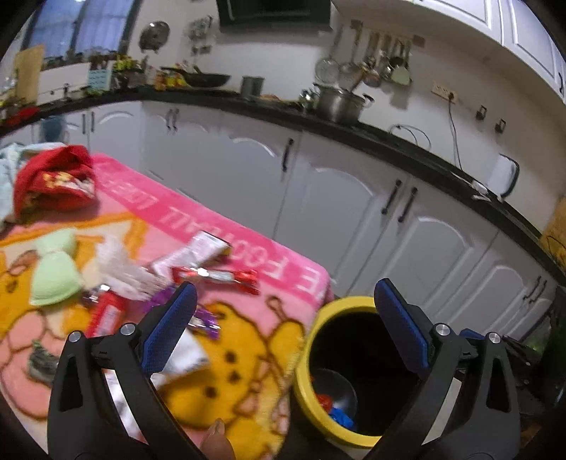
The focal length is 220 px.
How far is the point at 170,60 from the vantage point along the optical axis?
1433 mm

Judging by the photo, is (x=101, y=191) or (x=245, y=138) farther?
(x=245, y=138)

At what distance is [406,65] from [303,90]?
603 mm

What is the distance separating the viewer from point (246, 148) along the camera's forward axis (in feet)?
2.779

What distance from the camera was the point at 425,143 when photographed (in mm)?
856

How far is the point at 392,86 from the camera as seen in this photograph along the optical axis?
895 mm

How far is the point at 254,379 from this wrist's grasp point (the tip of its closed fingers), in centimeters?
12.6

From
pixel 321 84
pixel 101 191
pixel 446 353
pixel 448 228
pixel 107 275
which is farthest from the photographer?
pixel 321 84

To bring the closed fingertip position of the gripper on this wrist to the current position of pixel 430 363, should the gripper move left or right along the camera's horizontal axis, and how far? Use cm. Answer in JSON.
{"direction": "right", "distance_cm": 5.2}

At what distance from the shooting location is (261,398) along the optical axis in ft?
0.511

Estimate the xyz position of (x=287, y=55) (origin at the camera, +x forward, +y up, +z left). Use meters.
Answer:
(1.080, 1.078, -0.031)

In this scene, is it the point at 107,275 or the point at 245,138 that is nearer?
the point at 107,275

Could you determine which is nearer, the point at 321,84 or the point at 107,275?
the point at 107,275

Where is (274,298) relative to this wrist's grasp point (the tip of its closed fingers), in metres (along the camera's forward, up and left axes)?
(0.138, -0.059, 0.011)

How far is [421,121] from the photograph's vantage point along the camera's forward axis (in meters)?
0.889

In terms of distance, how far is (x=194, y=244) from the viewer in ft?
0.898

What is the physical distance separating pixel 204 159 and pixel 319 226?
0.642 meters

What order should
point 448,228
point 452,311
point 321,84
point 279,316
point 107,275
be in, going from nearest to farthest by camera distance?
1. point 107,275
2. point 279,316
3. point 448,228
4. point 452,311
5. point 321,84

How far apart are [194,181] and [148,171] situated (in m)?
0.575

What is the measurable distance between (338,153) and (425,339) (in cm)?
68.7

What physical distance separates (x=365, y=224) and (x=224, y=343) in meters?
0.639

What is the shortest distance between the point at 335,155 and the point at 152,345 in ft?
2.351

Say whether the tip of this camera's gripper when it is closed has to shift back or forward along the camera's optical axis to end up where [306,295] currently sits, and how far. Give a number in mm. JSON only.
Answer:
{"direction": "forward", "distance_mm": 155}

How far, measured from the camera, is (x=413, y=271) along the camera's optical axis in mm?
682

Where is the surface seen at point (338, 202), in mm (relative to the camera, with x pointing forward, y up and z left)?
(741, 79, -193)

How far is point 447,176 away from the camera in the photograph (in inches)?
19.90

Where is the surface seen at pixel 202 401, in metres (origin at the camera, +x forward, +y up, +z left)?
(0.138, -0.159, 0.072)
